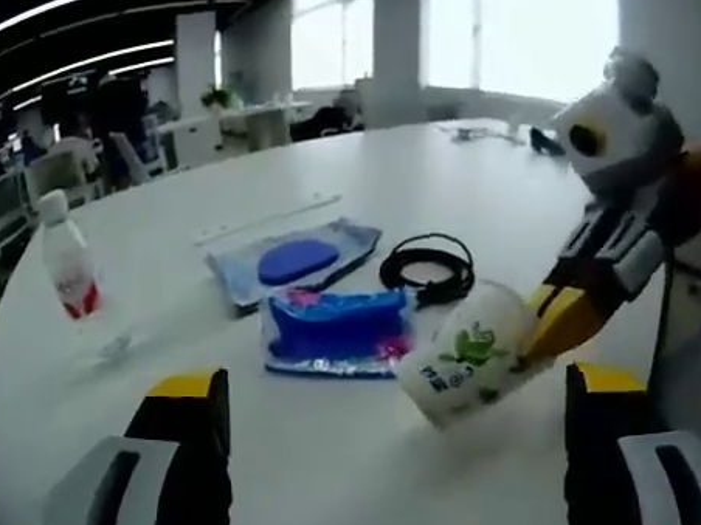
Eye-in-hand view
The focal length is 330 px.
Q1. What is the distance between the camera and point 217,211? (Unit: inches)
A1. 23.8 inches.

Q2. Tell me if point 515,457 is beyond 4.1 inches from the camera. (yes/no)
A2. Yes.

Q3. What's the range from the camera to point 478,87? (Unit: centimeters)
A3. 223.7 centimeters.

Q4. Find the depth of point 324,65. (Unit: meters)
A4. 3.520 meters.

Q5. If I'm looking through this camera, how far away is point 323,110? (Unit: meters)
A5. 2.535 meters.

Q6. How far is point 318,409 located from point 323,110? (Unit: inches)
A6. 105.7 inches.

